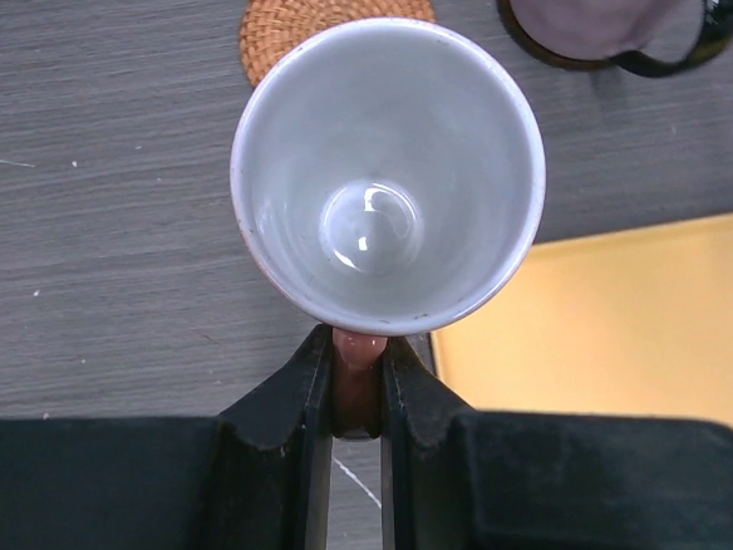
more distant: pixel [581, 337] or pixel [319, 442]	pixel [581, 337]
sensor-to-pixel [166, 323] distance	25 centimeters
which nearer pixel [544, 181] or pixel [643, 62]	pixel [544, 181]
pixel [166, 323] to pixel [388, 253] straight line	15 centimeters
depth of pixel [401, 108]	13 centimeters
pixel [388, 253] observed depth	15 centimeters
